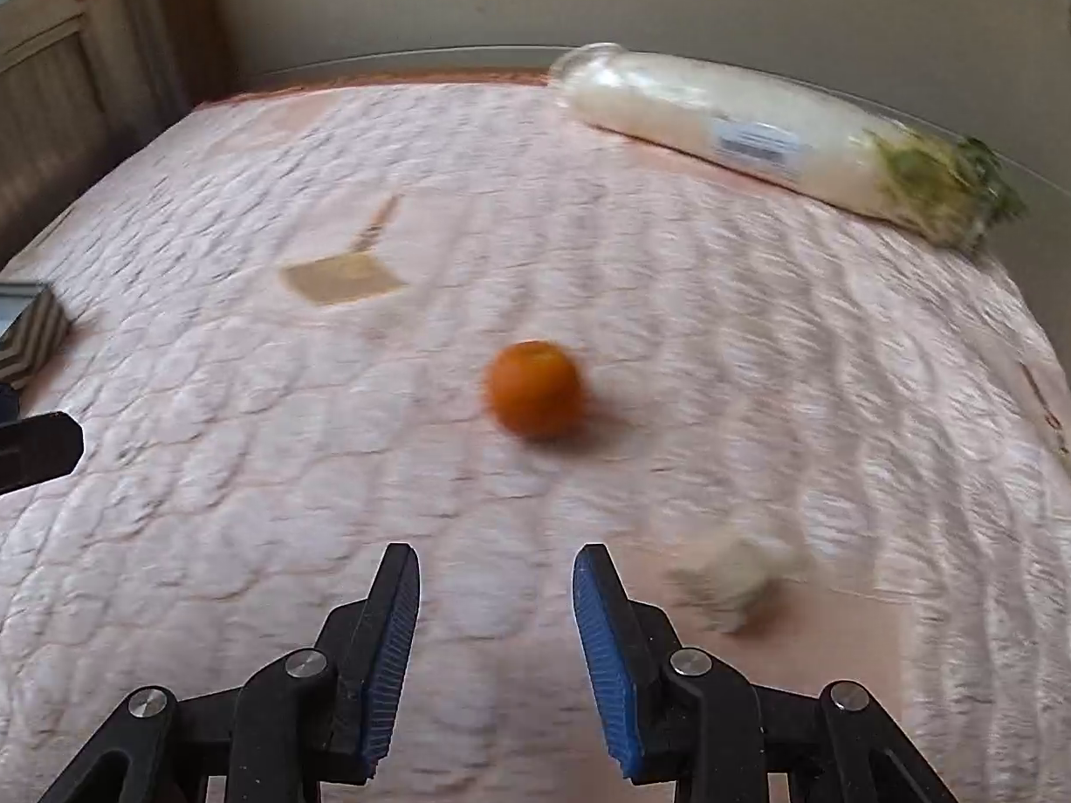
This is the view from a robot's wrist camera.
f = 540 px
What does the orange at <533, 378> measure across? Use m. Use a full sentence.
The breadth of the orange at <533, 378> is about 0.032 meters.

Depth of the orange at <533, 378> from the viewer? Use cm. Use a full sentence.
The estimated depth of the orange at <533, 378> from the camera is 16.9 centimeters.

